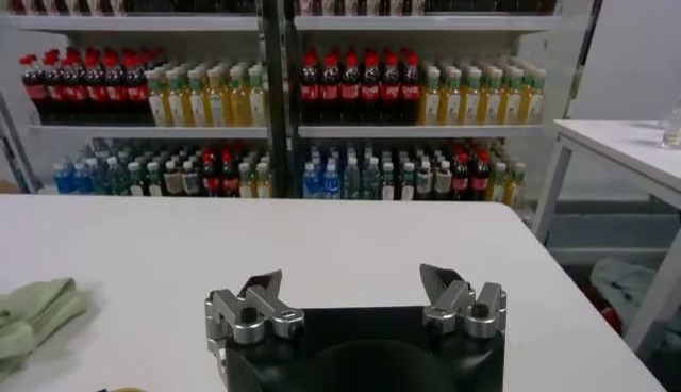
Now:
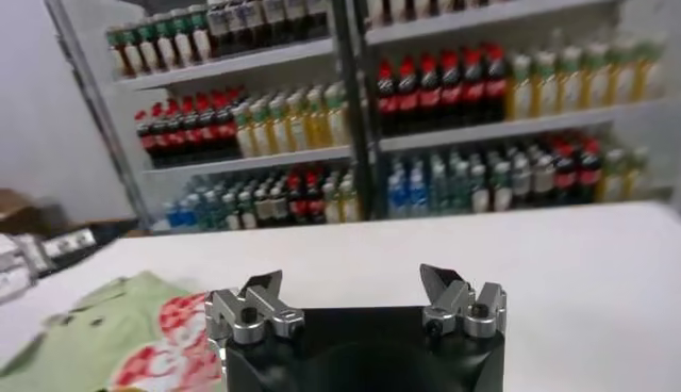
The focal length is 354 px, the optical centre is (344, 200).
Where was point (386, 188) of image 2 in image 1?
[302, 173]
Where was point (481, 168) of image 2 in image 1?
[390, 165]
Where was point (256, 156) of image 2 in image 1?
[169, 125]
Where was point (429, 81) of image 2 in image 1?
[351, 76]
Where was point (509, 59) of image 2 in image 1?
[423, 67]
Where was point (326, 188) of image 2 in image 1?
[242, 167]
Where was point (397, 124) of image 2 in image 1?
[317, 112]
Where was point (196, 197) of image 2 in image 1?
[95, 162]
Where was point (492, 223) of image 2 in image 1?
[376, 210]
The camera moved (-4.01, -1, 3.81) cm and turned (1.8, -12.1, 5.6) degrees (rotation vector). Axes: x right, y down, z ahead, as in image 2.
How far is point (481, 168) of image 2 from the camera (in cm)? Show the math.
Match in image 1: (390, 165)
Lens distortion: small
Corrected for the turn = (390, 165) rotated by (-1.8, 12.1, -5.6) degrees = (466, 166)
Parallax in x = 466 − 481 = -15 px
Pixels from centre = 466 − 344 = 122 px
Depth = (focal length × move right − pixels from centre × move ahead) ÷ parallax = (354 × (-4.01) − 122 × 3.81) ÷ (-15) = (-1419.54 − 464.82) ÷ (-15) = -1884.36 ÷ (-15) = 125.6 cm
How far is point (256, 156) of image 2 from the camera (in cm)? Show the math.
Match in image 1: (169, 125)
Lens distortion: small
Corrected for the turn = (169, 125) rotated by (-1.8, 12.1, -5.6) degrees = (250, 154)
Parallax in x = 250 − 256 = -6 px, too small to triangulate
Depth by eye ≈ 137.7 cm
